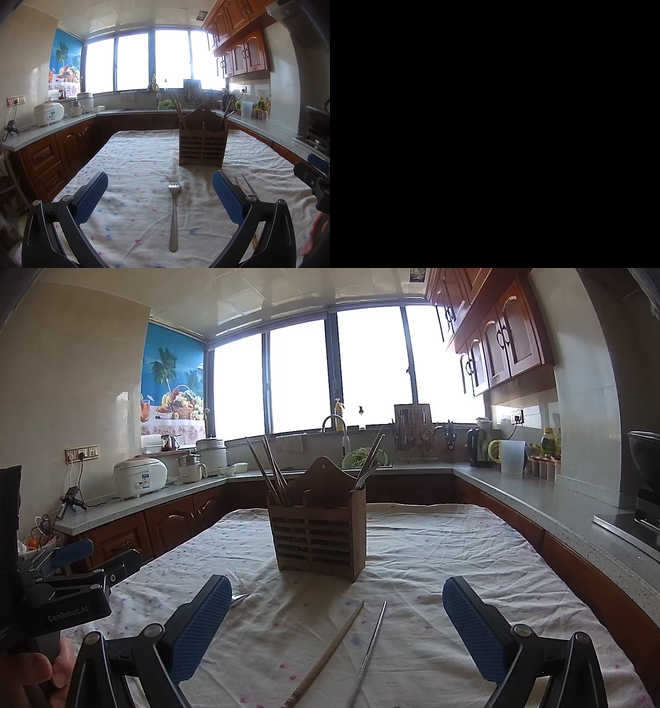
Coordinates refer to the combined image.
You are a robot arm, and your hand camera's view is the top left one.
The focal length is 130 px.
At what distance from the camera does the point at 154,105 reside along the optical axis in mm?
1882

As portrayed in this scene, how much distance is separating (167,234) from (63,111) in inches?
56.56

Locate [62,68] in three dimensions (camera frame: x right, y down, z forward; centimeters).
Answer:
(-149.5, -104.7, 135.1)

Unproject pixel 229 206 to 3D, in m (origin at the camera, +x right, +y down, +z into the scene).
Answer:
(0.049, 0.049, 0.068)

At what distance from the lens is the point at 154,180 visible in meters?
0.315

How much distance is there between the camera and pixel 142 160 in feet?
1.395

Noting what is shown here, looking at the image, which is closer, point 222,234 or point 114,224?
point 222,234

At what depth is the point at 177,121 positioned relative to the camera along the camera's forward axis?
1.410 metres

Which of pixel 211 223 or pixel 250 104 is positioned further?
pixel 250 104

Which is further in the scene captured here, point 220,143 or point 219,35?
point 219,35

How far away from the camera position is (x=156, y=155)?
0.458 metres

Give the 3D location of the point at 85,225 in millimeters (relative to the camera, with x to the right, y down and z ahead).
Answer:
(-137, 167, 162)

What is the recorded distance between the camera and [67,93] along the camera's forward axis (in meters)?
1.587

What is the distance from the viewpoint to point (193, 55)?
183.0 centimetres

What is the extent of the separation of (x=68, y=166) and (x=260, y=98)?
2.058 m

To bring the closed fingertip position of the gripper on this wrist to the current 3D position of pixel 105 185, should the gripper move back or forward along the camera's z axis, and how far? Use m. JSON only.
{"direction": "back", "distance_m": 0.033}

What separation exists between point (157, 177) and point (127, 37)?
2.473m

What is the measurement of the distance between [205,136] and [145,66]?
2010 mm

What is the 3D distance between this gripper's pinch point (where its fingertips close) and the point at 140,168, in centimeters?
25.6

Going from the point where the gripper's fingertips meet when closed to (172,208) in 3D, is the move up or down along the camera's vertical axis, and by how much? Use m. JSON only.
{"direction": "down", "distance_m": 0.111}

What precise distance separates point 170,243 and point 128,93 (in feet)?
6.447

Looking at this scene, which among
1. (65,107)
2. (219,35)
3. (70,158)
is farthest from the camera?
(65,107)

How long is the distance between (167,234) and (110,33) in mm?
2737

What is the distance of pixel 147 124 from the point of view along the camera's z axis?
1.438m

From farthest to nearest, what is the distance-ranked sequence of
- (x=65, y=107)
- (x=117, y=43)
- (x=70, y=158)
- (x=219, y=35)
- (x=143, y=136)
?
(x=117, y=43), (x=65, y=107), (x=219, y=35), (x=70, y=158), (x=143, y=136)

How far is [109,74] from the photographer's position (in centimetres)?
198.0

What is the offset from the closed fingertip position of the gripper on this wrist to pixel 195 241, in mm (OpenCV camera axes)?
(59, 135, 14)
